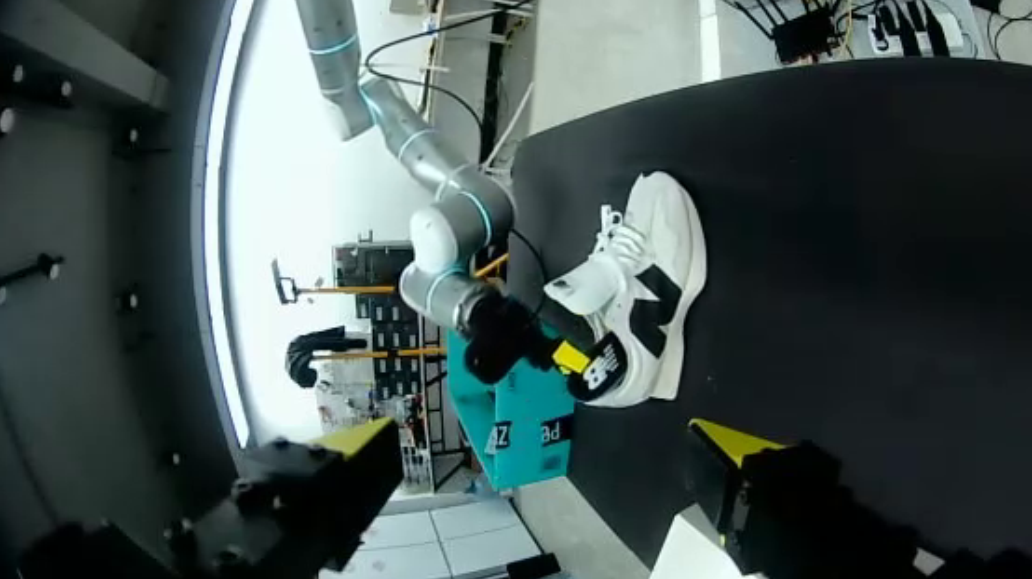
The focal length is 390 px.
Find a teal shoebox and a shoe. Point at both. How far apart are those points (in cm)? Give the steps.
Teal shoebox: pixel (518, 419), depth ≈ 65.9 cm
Shoe: pixel (643, 278), depth ≈ 43.1 cm
Difference across the image ≈ 29.0 cm
Depth difference = 65.9 - 43.1 = 22.8 cm
Straight-line distance = √(difference across the image² + depth difference²) = √(29.0² + 22.8²) = 36.9 cm
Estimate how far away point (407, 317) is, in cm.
302.0
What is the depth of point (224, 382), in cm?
241.6
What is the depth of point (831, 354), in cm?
28.0
